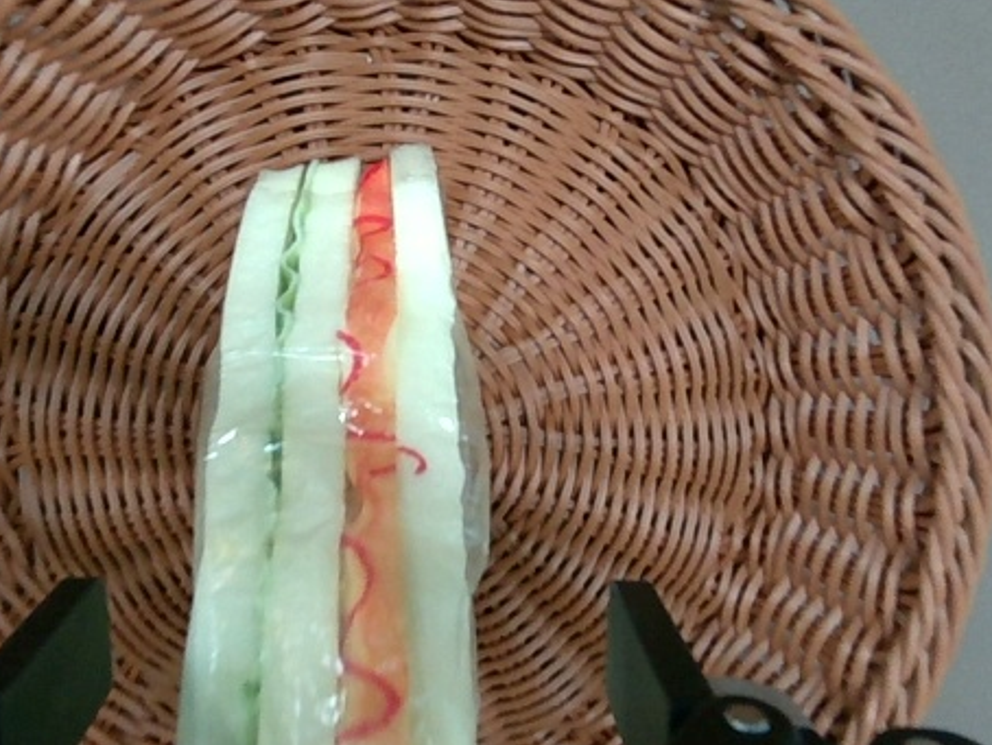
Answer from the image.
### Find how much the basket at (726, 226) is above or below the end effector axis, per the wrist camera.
up 2.6 in

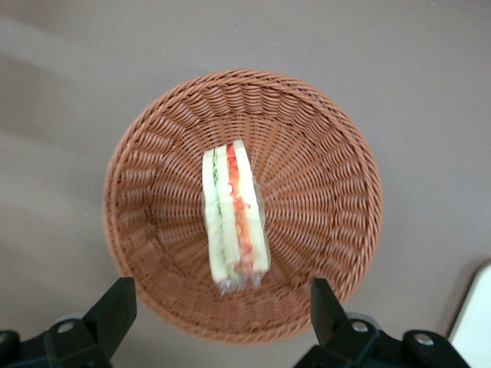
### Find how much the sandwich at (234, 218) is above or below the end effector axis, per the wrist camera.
up 0.4 in

